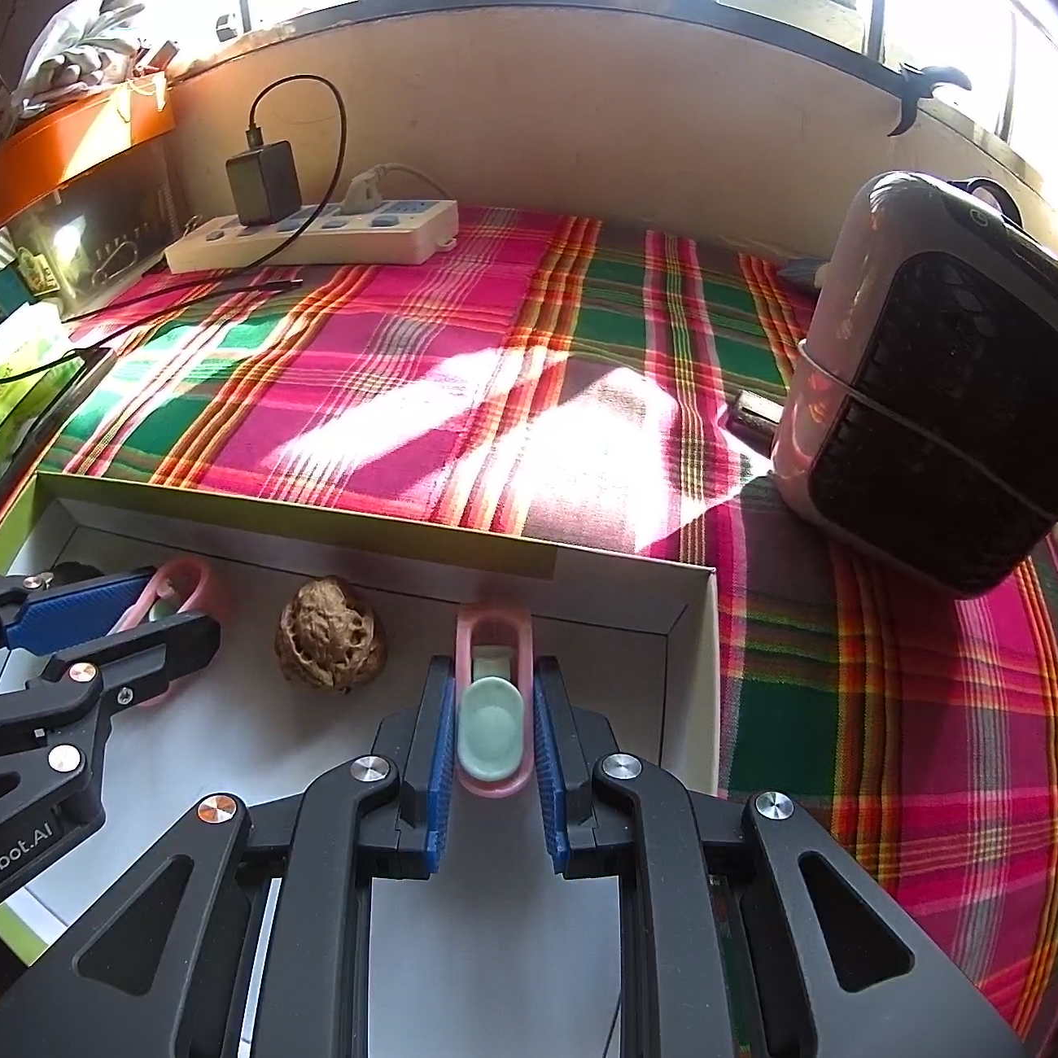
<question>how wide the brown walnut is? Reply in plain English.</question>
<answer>Somewhere near 2.8 centimetres.</answer>
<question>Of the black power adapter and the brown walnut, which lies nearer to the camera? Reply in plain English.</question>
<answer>It's the brown walnut.</answer>
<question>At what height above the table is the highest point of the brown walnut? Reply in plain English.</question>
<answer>Its top is 2.8 centimetres up.</answer>
